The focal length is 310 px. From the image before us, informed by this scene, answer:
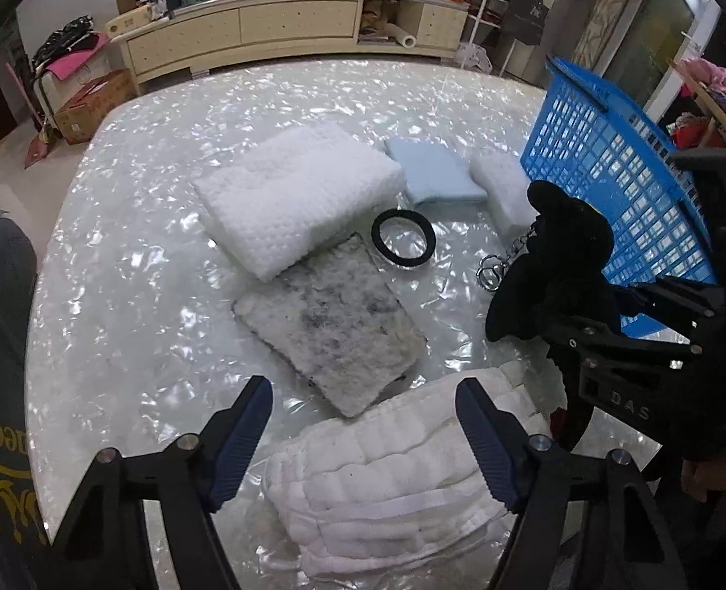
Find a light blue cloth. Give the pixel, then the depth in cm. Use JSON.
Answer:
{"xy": [437, 172], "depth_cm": 24.3}

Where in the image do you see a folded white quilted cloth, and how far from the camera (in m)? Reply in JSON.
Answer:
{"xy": [388, 472], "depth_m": 0.133}

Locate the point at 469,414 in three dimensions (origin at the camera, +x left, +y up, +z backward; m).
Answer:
(-0.035, -0.039, -0.092)

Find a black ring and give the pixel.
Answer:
(403, 237)

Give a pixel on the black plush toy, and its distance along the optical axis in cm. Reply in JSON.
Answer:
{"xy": [557, 263], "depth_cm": 16.2}

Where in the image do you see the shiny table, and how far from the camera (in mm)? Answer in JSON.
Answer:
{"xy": [132, 263], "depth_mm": 183}

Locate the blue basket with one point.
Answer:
(617,172)

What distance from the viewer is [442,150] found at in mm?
267

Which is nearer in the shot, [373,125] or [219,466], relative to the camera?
[219,466]

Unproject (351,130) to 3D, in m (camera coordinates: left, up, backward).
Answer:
(0.011, 0.161, -0.270)

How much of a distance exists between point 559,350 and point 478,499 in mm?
98

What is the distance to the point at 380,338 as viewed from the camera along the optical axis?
6.85 inches

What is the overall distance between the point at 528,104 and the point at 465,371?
1.515 feet

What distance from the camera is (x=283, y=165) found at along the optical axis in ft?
0.631

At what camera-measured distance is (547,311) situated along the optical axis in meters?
0.160

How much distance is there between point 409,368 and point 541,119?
0.832 feet

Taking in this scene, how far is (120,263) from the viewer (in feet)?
0.596

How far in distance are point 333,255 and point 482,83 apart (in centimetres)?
42.5

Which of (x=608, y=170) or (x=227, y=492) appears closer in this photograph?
(x=227, y=492)

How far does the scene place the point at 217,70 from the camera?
1068 mm

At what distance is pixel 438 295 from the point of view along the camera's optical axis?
203mm

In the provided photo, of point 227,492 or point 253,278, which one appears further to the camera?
point 253,278

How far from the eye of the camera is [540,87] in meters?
1.497
